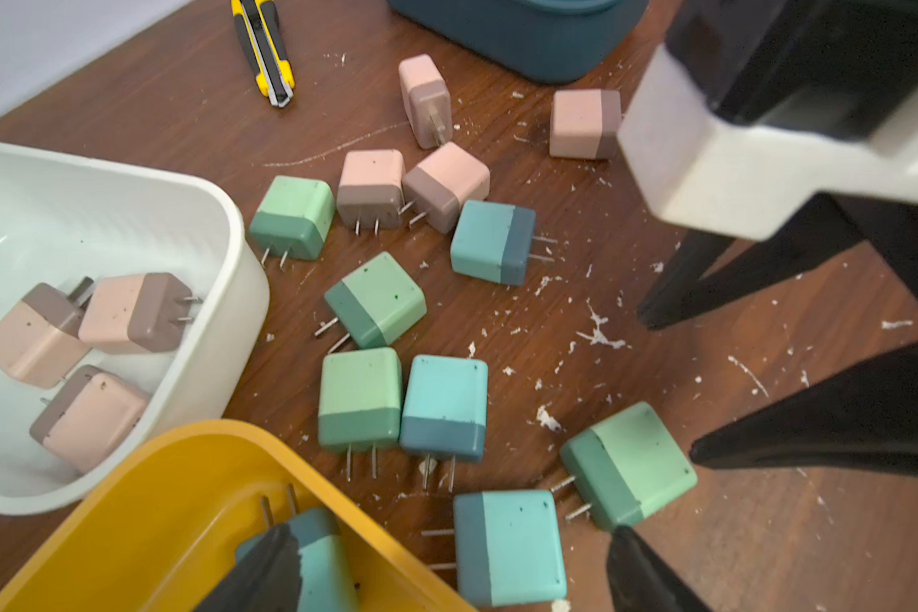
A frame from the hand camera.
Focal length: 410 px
would 0.08 m of forward travel leave the gripper short of the yellow bin @ (143, 542)
(yes/no) No
Give the two-axis move, ignoring depth, that centers the gripper on the yellow bin @ (143, 542). Report lengths in m. Move the gripper 0.135 m to the left and 0.086 m down.
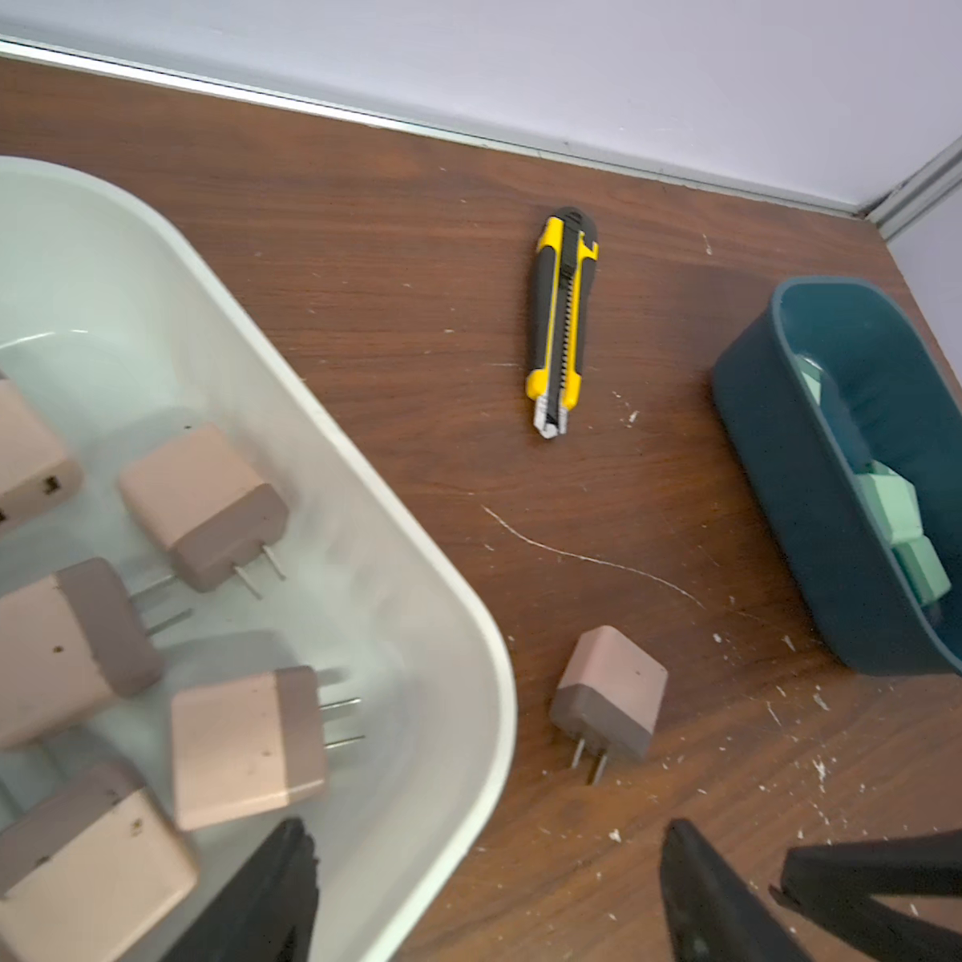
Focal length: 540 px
would 0.2 m of forward travel leave the gripper short of the white bin @ (425, 600)
(yes/no) No
Give the two-axis move, ignoring depth, that centers the gripper on the knife @ (559, 317). Report lengths in m. Move the gripper 0.048 m to the right and 0.045 m up.
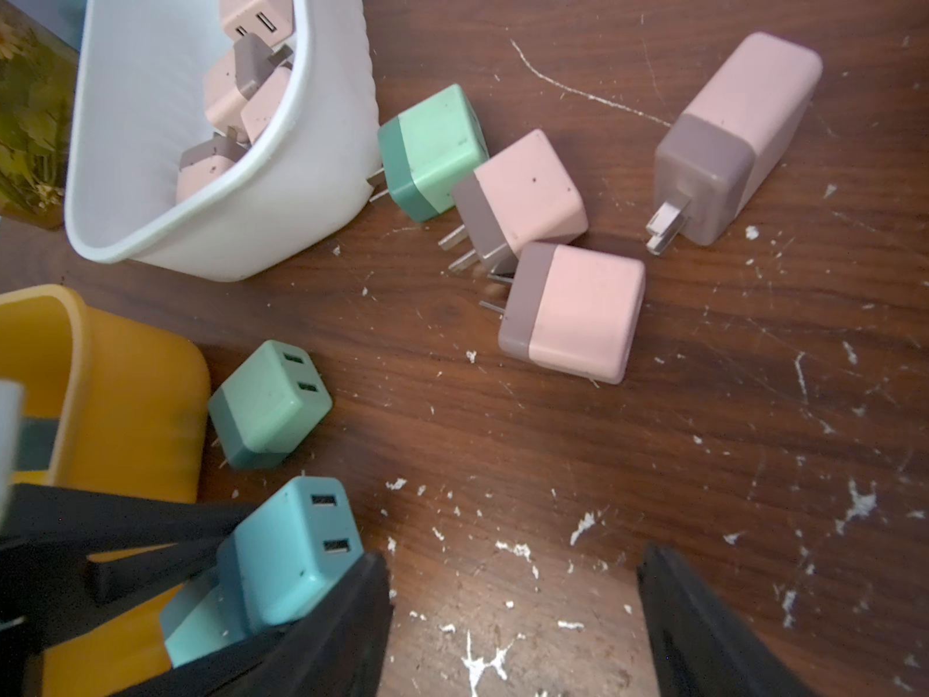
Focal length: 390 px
would 0.2 m of forward travel leave the gripper short of the yellow tub @ (128, 387)
(yes/no) No
